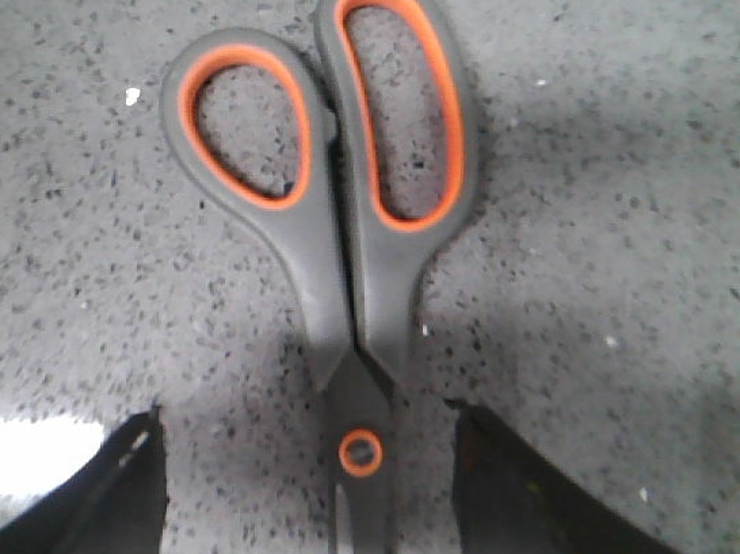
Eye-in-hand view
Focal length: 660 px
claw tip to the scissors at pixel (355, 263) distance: 0.06 metres
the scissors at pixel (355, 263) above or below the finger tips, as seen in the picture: above
